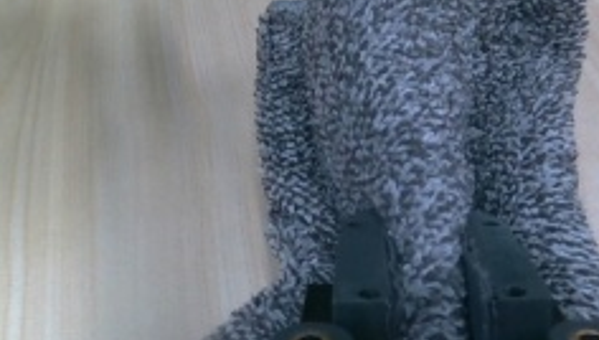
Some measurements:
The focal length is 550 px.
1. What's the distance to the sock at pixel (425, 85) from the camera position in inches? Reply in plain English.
3.5 inches from the camera.
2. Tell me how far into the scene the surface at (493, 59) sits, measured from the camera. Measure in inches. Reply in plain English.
Depth: 4.3 inches.
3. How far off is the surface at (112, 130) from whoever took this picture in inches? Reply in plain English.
Roughly 7.9 inches from the viewpoint.
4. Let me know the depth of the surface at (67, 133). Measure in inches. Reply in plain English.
8.2 inches.
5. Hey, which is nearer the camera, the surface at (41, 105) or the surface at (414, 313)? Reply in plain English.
Pretty sure it's the surface at (414, 313).
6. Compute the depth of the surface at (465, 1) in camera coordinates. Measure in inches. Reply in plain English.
3.8 inches from the camera.
